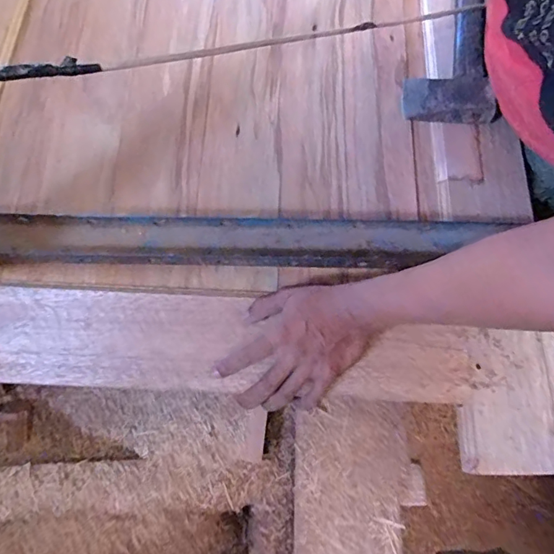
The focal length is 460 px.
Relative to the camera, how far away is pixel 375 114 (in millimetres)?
625

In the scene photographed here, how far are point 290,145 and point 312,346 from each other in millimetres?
276

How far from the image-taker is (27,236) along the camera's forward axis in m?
0.554

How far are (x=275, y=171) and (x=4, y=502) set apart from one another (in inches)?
20.83

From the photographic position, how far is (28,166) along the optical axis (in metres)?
0.594

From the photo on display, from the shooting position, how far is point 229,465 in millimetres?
653

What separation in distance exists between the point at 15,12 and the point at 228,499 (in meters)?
0.759

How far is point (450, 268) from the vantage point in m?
0.406

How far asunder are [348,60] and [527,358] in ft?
1.486

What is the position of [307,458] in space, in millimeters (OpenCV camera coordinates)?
(39, 219, 612)

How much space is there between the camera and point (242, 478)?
0.651 meters

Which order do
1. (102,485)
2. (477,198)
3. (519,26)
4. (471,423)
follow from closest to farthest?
(519,26) → (471,423) → (477,198) → (102,485)

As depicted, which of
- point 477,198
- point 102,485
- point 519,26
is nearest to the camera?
point 519,26

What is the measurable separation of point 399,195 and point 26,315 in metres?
0.466

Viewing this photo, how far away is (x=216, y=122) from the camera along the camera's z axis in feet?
2.030

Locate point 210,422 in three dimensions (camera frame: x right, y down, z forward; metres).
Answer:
(-0.088, 0.189, 0.659)

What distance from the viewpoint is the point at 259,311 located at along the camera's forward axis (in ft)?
1.703

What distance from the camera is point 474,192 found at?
573 millimetres

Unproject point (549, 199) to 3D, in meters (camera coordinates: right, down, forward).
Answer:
(0.353, -0.103, 0.587)

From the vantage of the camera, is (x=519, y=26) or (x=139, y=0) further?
(x=139, y=0)

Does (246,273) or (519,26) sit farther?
(246,273)

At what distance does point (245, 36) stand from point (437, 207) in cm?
37.9

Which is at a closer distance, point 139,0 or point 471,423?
point 471,423
